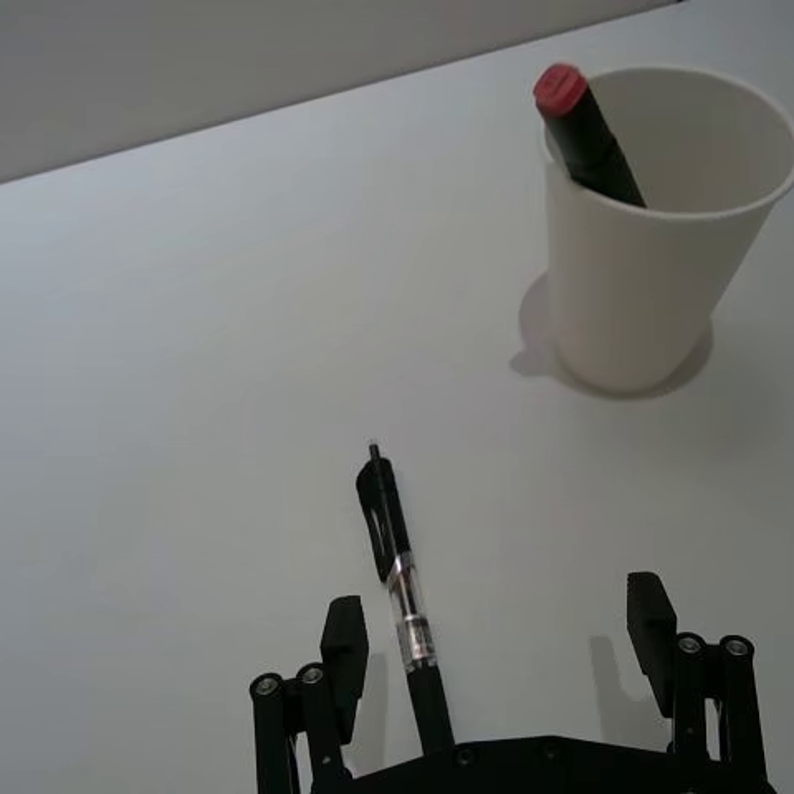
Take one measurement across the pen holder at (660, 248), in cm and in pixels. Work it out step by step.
Physical span: about 13.9 cm
Opposite edges: (555, 343), (718, 74)
Span in pixels = sqrt((718 - 555)^2 + (343 - 74)^2) = 315 px
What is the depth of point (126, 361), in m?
0.341
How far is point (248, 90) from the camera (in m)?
0.436
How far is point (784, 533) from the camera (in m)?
0.307
